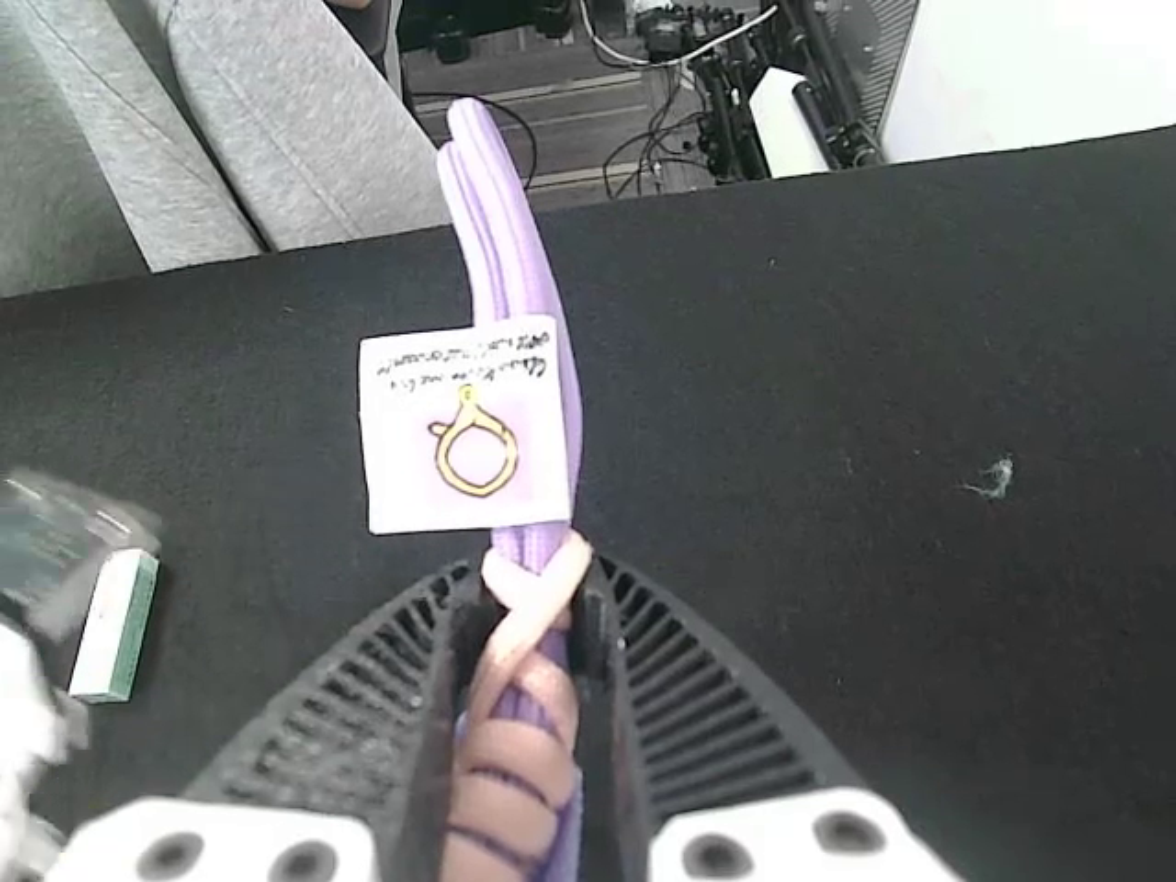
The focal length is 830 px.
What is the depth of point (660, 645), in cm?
11.2
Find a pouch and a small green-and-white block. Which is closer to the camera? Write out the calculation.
Pouch: pixel (500, 221), depth ≈ 13.8 cm
Small green-and-white block: pixel (113, 627), depth ≈ 33.6 cm
Depths: 13.8 < 33.6
Answer: pouch
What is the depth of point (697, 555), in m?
0.33
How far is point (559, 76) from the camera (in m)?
1.39
